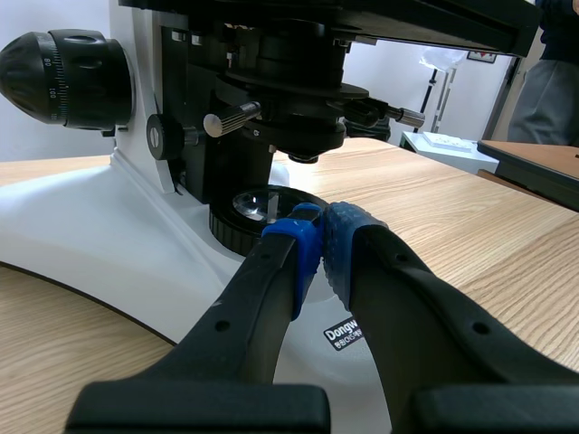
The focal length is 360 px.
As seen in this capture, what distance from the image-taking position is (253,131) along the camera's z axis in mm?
154

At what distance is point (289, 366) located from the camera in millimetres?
135

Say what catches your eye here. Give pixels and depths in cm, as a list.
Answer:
- microscope stage (406, 20): 9.8 cm

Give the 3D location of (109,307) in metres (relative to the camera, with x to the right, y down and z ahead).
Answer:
(-0.099, 0.046, 0.191)

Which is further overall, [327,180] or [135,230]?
[327,180]

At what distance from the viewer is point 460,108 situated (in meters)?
2.192

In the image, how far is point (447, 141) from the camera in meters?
1.753

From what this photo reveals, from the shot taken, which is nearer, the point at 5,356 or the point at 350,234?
the point at 350,234

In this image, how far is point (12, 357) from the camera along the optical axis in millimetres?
178

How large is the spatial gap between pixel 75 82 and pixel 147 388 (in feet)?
0.637

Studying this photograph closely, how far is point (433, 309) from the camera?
0.072 m

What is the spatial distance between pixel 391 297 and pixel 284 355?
0.064 meters

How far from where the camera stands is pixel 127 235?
7.42 inches

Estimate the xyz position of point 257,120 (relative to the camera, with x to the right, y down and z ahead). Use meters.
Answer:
(-0.015, -0.044, 0.151)

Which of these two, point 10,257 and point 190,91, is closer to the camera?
point 190,91

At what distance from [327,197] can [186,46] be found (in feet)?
0.935

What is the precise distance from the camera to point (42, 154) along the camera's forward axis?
3.740 feet

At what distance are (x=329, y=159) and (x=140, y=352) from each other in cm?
43.7
